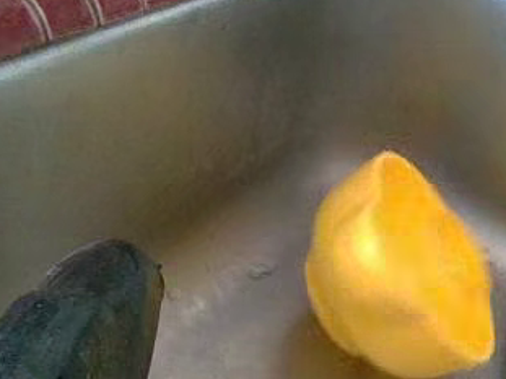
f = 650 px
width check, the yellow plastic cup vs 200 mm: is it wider No
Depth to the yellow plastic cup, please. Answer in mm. 269
